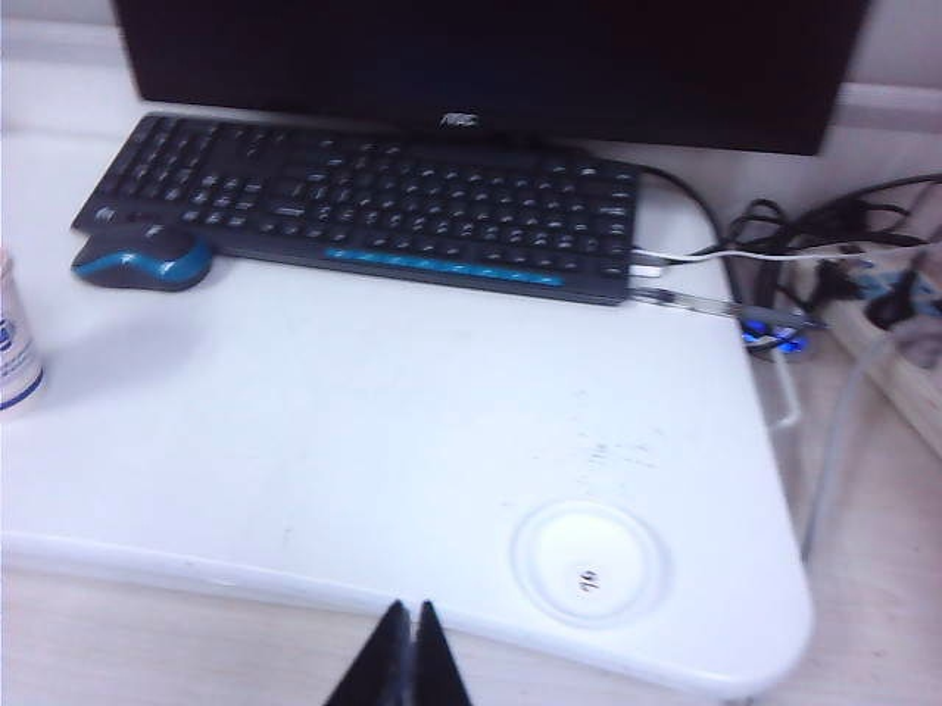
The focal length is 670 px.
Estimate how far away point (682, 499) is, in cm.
36.0
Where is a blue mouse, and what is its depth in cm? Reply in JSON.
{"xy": [142, 261], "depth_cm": 47.2}
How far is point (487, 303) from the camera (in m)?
0.491
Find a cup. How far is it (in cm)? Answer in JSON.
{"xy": [13, 344], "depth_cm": 37.8}
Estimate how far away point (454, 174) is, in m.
0.545
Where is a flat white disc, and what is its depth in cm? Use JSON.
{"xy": [589, 561], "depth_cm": 32.6}
